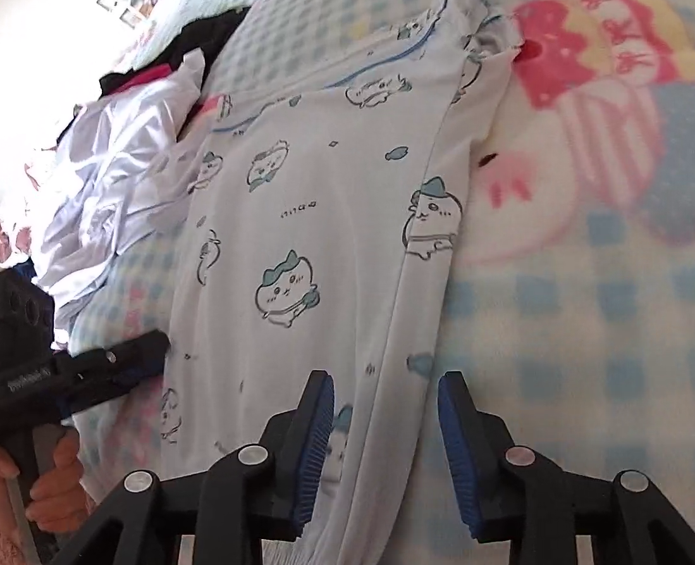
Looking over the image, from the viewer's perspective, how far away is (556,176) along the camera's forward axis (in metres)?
0.140

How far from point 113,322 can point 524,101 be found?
35.5 cm

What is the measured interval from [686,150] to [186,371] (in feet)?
0.927

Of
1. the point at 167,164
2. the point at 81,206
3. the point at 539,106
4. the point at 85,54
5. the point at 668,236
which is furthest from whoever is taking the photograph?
the point at 85,54

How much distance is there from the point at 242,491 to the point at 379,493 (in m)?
0.077

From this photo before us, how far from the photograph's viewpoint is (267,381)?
0.574 ft

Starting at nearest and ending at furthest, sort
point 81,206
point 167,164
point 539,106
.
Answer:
point 539,106
point 167,164
point 81,206

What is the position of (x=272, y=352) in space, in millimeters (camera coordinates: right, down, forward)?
(-36, 33, 180)

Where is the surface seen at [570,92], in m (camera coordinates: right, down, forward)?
(0.108, -0.095, 0.153)

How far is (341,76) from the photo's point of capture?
242 mm

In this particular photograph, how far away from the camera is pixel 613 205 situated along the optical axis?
4.75 inches

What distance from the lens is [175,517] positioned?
2.52 inches

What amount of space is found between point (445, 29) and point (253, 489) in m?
0.236

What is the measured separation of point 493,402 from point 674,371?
2.52 inches

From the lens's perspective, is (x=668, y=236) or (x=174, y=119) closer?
(x=668, y=236)

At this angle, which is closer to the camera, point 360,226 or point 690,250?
point 690,250

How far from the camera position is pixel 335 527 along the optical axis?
12.9 cm

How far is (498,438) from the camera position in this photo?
82 mm

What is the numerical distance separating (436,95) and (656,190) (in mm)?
116

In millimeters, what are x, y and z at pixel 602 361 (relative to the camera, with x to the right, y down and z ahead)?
(83, 26, 106)

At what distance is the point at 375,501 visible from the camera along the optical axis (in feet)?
0.414

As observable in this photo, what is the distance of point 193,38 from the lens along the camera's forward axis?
51.3 cm
